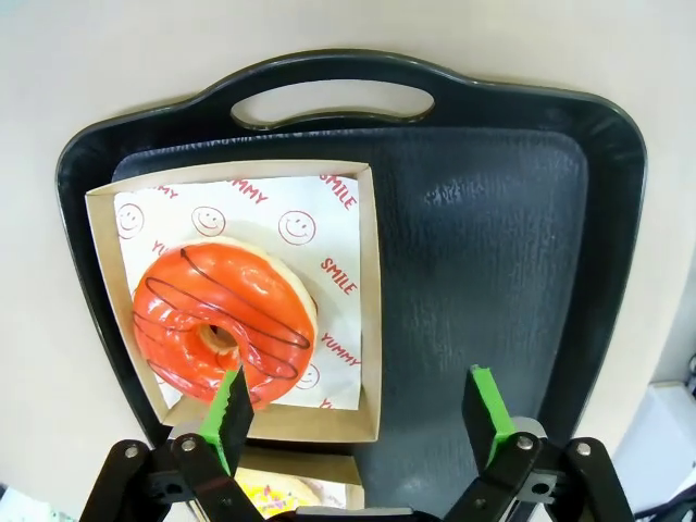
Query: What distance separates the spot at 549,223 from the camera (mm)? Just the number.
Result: 180
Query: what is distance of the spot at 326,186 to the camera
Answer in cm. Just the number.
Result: 15.5
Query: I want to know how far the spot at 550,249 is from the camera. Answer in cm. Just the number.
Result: 18.5
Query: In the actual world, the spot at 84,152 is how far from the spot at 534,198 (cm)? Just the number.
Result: 22.1
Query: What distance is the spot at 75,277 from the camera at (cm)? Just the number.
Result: 21.0
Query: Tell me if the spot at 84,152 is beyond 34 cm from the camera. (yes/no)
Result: no
